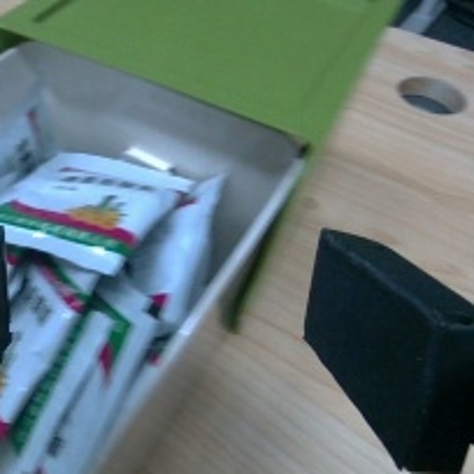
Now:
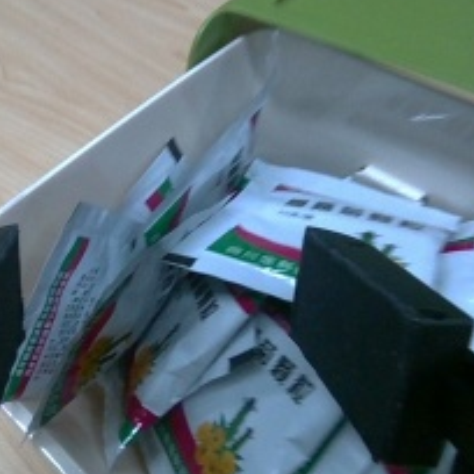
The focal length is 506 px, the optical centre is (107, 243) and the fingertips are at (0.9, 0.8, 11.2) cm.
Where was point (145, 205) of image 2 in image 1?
out of view
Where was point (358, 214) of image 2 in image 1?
[111, 184]
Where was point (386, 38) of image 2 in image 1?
[117, 47]
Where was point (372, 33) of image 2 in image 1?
[107, 43]
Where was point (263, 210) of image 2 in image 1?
[42, 186]
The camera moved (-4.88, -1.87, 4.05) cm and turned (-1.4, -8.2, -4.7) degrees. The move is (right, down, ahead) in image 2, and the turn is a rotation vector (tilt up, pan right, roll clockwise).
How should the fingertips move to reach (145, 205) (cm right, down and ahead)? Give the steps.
Same point in image 1: out of view, so can't triangulate
Depth by eye ≈ 17.7 cm
Right of the camera = (x - centre x) × depth / focal length = (145 - 107) × 17.7 / 506 = 1.3 cm
Down from the camera = (y - centre y) × depth / focal length = (205 - 243) × 17.7 / 506 = -1.3 cm
From the fingertips = (right, down, depth) - fingertips = (1.3, -1.3, 17.7) - (0.9, 0.8, 11.2) = (0.4, -2.1, 6.5) cm
Between the fingers? no
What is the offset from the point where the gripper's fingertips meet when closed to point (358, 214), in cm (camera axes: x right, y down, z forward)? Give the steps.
Same point in image 1: (111, 184)
Lens distortion: small
With the camera's turn undone = (111, 184) rotated by (1.4, 8.2, 4.7) degrees = (189, 174)
Parallax in x = 189 - 358 = -169 px
Pixels from centre = 189 - 107 = 82 px
Depth = (focal length × move right - pixels from centre × move ahead) / parallax = (506 × (-4.88) - 82 × 4.05) / (-169) = (-2469.28 - 332.1) / (-169) = -2801.38 / (-169) = 16.6 cm
Right of the camera = (x - centre x) × depth / focal length = (358 - 107) × 16.6 / 506 = 8.2 cm
Down from the camera = (y - centre y) × depth / focal length = (214 - 243) × 16.6 / 506 = -1.0 cm
From the fingertips = (right, down, depth) - fingertips = (8.2, -1.0, 16.6) - (0.9, 0.8, 11.2) = (7.3, -1.8, 5.4) cm
Between the fingers? no
